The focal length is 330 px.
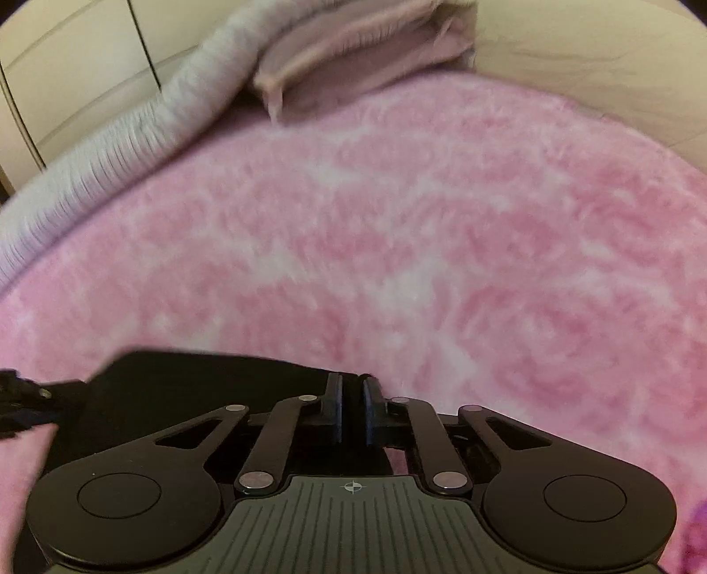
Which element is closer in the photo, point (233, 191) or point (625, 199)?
point (625, 199)

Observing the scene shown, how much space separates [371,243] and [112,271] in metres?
0.316

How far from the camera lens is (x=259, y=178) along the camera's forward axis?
1.213 feet

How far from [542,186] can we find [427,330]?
0.615 ft

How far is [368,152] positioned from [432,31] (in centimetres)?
44.1

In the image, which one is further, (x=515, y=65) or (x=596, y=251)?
(x=515, y=65)

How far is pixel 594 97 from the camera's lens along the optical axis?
0.352m

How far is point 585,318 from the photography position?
0.161 m

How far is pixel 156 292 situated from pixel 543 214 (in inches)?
13.67

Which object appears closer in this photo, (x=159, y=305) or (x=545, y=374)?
(x=545, y=374)

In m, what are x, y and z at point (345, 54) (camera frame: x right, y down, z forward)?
(-0.018, -0.467, 0.476)

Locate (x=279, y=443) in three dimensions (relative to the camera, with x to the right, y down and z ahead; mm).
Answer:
(-18, 32, 71)

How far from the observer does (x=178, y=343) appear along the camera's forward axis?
0.222 m

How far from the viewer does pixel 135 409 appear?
0.157 metres

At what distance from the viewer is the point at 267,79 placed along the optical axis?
454mm

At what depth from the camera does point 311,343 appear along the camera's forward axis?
0.642 ft

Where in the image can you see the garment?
[199,389]

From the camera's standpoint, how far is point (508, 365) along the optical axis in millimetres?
157
